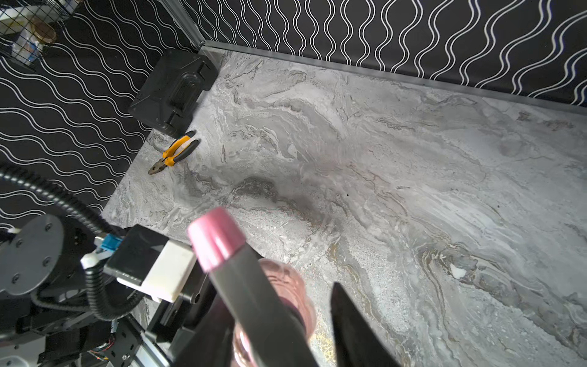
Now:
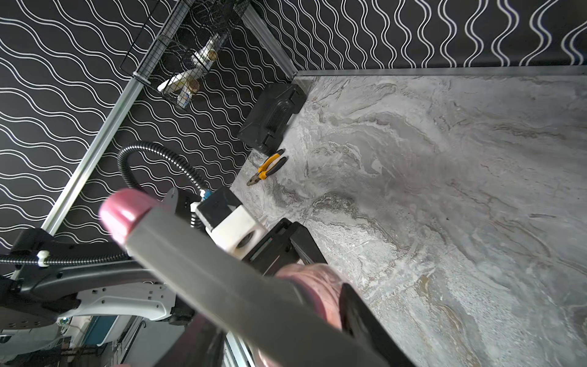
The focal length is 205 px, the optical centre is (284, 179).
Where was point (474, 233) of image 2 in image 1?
[365, 204]
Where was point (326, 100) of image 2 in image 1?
[240, 79]
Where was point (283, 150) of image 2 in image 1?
[194, 131]
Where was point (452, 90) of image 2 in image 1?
[349, 85]
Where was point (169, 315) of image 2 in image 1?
[36, 364]
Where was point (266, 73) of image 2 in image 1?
[164, 35]
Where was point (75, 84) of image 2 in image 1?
out of view
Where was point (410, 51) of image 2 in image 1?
[317, 43]
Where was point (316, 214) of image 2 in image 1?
[236, 201]
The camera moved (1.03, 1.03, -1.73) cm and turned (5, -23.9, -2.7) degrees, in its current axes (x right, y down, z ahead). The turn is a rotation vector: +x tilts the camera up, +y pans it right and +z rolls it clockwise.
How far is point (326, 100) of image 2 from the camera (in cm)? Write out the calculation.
In image 1: (240, 79)
Lens distortion: small, but non-square pixels can throw off triangulation
Depth by eye: about 63.6 cm
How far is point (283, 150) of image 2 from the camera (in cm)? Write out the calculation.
In image 1: (194, 131)
Lens distortion: small
Without the rotation = (194, 131) rotated by (-5, 23.9, 2.7) degrees = (287, 151)
Parallax in x = 287 - 283 = 4 px, too small to triangulate
Depth by eye: about 67.0 cm
